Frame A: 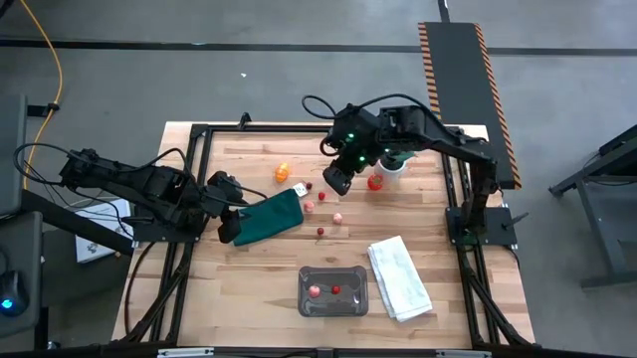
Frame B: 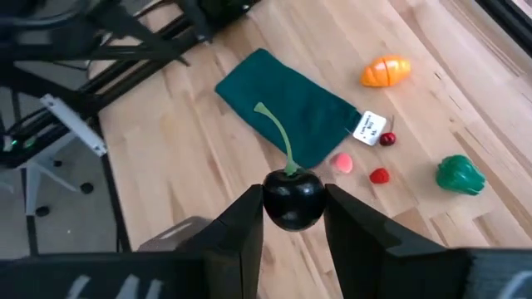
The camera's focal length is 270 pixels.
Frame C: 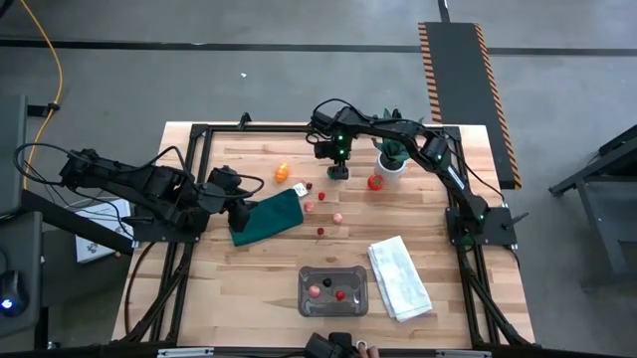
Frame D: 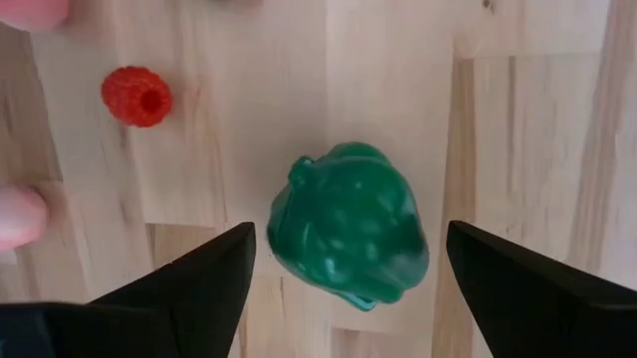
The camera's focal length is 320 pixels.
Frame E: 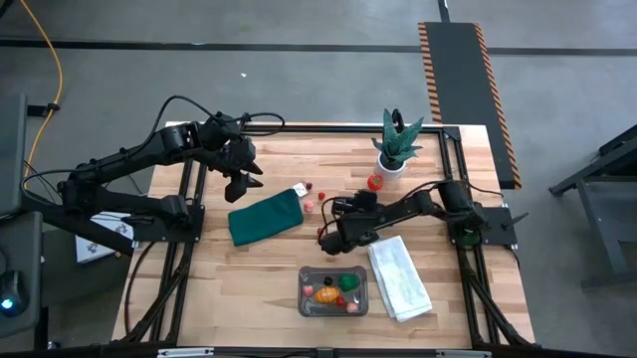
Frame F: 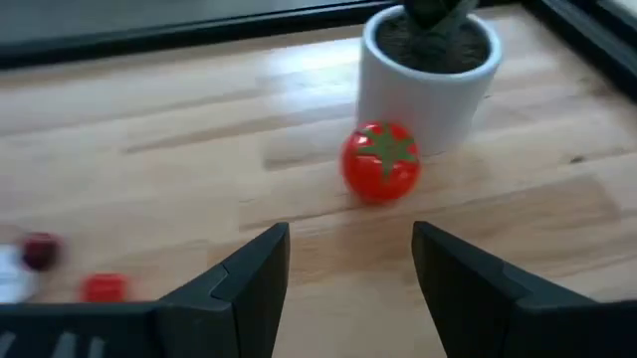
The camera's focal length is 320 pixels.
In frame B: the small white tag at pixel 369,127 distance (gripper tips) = 0.347 m
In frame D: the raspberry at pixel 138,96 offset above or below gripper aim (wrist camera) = up: 0.043 m
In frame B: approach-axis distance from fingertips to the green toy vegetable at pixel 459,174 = 0.209 m
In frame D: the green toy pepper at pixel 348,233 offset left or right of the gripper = left: 0.004 m
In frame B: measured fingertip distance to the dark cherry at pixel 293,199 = 0.012 m
